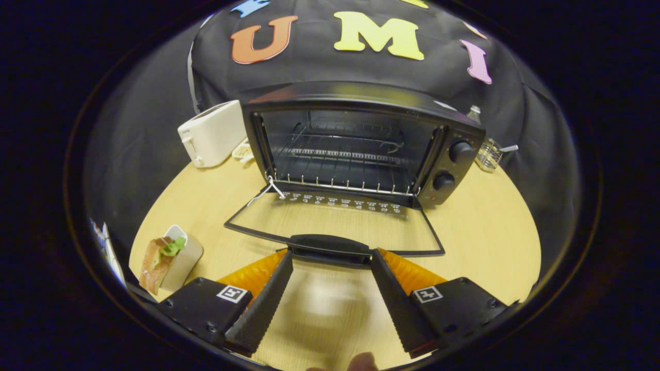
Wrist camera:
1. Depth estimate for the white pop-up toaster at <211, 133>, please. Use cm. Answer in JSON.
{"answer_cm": 28.9}
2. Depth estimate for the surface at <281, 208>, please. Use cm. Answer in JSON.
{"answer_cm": 26.1}
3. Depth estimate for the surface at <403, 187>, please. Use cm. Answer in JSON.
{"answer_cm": 25.5}
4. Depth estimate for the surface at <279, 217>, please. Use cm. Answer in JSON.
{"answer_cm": 24.7}
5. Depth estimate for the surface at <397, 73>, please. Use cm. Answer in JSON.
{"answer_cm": 44.4}
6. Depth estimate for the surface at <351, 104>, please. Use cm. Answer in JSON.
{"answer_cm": 15.4}
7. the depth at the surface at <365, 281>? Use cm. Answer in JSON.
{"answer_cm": 17.8}
